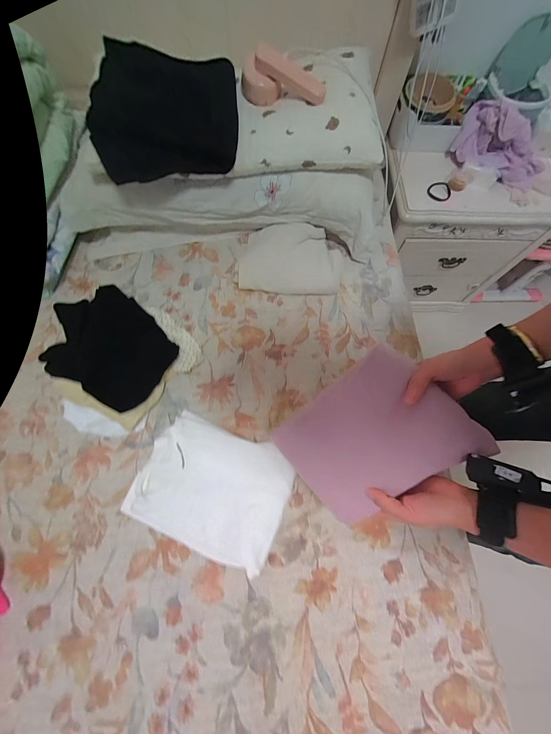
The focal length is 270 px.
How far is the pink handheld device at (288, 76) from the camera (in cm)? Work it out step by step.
Opposite edges: (241, 85), (324, 85)
Actual size: about 15.9 cm
Size in pixels = 324 - 241 = 83 px
Depth = focal length * actual size / size in pixels = 270 * 15.9 / 83 = 51.7 cm
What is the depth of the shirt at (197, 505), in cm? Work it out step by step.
Opposite edges: (137, 473), (275, 536)
Actual size: about 28.1 cm
Size in pixels = sqrt((275 - 137)^2 + (536 - 473)^2) = 152 px
Depth = focal length * actual size / size in pixels = 270 * 28.1 / 152 = 49.9 cm
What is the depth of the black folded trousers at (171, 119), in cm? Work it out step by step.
Opposite edges: (86, 114), (238, 114)
Actual size: about 27.9 cm
Size in pixels = 238 - 86 = 152 px
Depth = focal length * actual size / size in pixels = 270 * 27.9 / 152 = 49.6 cm
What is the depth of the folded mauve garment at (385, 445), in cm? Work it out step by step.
Opposite edges: (320, 501), (448, 395)
Actual size: about 24.5 cm
Size in pixels = sqrt((448 - 320)^2 + (501 - 395)^2) = 166 px
Depth = focal length * actual size / size in pixels = 270 * 24.5 / 166 = 39.8 cm
